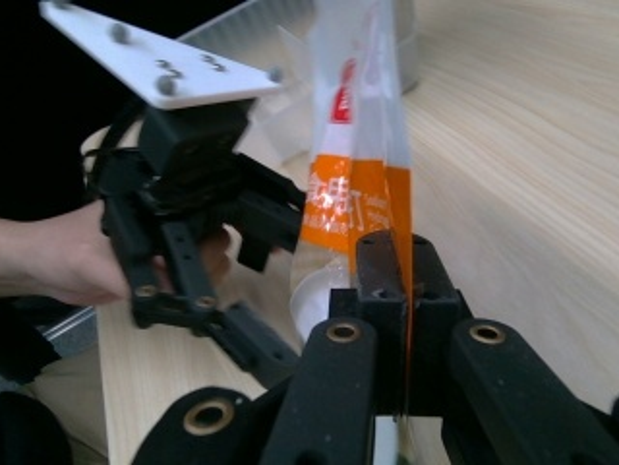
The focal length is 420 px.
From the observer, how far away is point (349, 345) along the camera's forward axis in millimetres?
66

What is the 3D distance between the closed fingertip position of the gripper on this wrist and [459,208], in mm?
190

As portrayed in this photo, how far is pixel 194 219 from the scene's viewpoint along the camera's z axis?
20.9cm

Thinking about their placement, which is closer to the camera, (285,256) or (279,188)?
(279,188)

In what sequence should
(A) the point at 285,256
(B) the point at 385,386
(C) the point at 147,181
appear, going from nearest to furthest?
1. (B) the point at 385,386
2. (C) the point at 147,181
3. (A) the point at 285,256

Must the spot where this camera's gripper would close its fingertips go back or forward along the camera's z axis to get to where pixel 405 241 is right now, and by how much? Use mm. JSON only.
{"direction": "back", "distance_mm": 28}

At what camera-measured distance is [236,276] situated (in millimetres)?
315

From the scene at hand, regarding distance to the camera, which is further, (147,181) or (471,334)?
(147,181)

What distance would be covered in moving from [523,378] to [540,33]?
42.8cm

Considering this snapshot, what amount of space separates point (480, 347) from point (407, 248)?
25 mm

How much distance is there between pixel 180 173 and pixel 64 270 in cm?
10.5

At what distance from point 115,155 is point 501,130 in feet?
0.88

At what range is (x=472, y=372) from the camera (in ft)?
0.20

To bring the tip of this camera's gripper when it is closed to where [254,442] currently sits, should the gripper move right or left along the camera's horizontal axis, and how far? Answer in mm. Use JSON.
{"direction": "left", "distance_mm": 26}

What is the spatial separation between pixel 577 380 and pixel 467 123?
21.6 cm

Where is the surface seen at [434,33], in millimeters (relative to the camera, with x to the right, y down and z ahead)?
(136, -216, 446)

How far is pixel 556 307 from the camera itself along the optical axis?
213 millimetres

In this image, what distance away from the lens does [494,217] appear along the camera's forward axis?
0.866ft

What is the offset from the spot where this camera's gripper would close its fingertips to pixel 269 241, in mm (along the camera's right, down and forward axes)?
(-39, -2, 112)

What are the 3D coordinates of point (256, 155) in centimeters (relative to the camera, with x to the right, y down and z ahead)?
(-4.6, -6.7, 37.6)

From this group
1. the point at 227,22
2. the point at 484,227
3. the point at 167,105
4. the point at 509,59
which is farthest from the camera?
the point at 227,22

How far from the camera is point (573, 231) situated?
237mm

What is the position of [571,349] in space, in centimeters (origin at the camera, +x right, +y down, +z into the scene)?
(13.0, 5.8, 19.7)

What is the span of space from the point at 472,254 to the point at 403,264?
188 mm

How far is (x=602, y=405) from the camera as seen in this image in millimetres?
177

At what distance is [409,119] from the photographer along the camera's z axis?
363mm

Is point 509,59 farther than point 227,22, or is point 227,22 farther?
point 227,22
